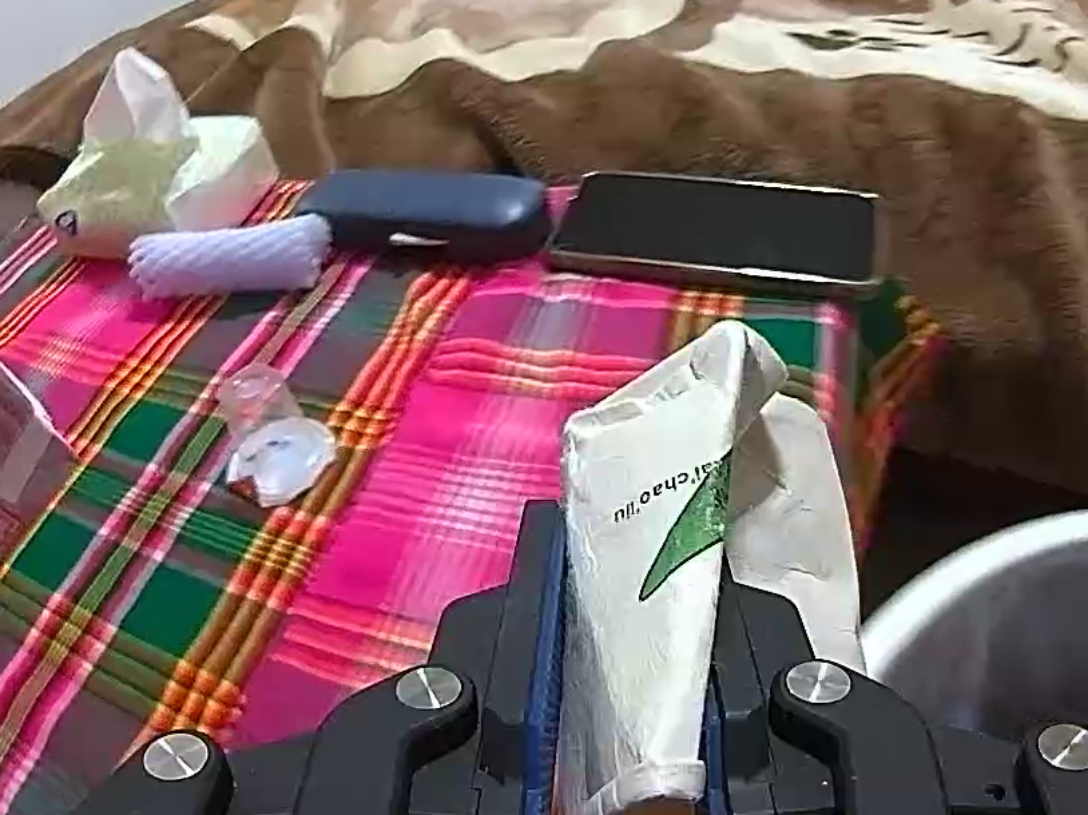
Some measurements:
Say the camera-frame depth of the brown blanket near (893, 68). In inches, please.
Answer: The camera is 24.2 in from the brown blanket near (893, 68).
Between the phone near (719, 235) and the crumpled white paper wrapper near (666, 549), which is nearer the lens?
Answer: The closer one is the crumpled white paper wrapper.
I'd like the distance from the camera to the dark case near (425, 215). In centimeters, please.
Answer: 39.9 cm.
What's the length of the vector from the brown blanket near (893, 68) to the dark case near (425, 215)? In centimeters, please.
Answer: Best guess: 41.8 cm.
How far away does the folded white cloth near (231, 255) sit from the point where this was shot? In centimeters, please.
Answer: Roughly 39.0 cm.
